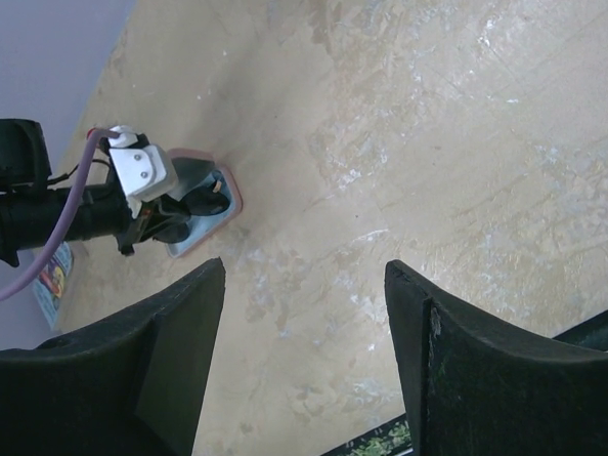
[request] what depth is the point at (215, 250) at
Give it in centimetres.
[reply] Depth: 55.3 centimetres.
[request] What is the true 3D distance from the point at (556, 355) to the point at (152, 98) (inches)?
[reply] Close to 26.0 inches.
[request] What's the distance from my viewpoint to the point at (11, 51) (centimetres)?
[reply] The depth is 61.0 centimetres.
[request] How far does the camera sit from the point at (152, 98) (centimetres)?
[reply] Roughly 62.2 centimetres.
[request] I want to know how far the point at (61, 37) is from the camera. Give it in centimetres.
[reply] I'd say 62.9 centimetres.
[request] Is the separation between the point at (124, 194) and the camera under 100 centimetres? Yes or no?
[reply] yes
